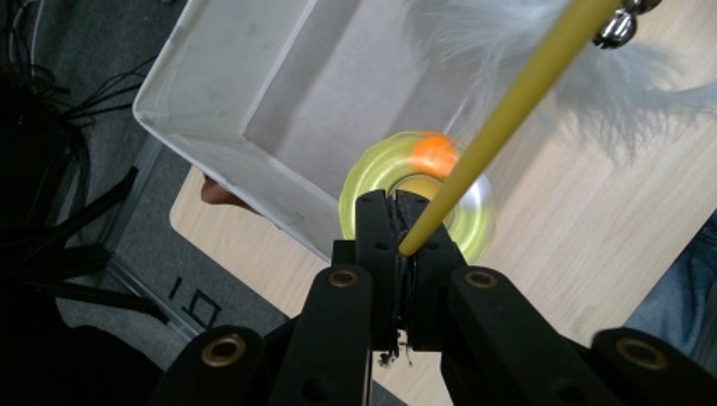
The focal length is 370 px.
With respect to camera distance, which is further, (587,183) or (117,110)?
(117,110)

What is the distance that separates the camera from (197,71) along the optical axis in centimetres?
40.3

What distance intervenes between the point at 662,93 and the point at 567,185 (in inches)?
5.39

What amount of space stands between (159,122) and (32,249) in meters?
1.211

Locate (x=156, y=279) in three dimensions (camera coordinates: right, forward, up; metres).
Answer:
(-0.758, 1.369, -0.287)

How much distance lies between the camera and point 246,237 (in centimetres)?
54.9

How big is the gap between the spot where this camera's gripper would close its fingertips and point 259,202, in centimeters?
23.5

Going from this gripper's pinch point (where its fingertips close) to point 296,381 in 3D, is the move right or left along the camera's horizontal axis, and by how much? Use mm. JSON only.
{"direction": "left", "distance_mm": 18}

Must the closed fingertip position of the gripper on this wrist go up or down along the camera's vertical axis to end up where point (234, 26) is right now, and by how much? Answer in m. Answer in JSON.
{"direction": "up", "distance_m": 0.208}

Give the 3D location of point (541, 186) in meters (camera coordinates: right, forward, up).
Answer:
(0.220, 0.439, 0.020)

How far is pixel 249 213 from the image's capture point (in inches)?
21.49

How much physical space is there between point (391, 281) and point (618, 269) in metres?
0.449

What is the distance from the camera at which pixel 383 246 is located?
3.63 inches

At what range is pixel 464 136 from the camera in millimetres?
456

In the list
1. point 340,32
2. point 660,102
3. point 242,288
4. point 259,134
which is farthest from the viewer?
point 242,288

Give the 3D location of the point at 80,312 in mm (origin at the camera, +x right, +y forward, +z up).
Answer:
(-1087, 1422, -425)

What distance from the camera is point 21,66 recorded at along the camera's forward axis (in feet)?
4.944

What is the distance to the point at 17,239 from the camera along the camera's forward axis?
1184 millimetres

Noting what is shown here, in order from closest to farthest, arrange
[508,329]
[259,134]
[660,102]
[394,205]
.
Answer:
[508,329]
[394,205]
[660,102]
[259,134]

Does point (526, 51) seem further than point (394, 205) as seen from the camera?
Yes

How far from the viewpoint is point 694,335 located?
16.59 inches

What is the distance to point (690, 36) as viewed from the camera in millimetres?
395

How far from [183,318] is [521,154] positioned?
1.322m

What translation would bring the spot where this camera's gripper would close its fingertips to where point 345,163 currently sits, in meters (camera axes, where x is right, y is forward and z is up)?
(-0.027, 0.384, 0.062)

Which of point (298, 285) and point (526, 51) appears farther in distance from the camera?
point (298, 285)

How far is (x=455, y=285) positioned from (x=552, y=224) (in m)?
0.422

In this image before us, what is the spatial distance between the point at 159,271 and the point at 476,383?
1.522 metres
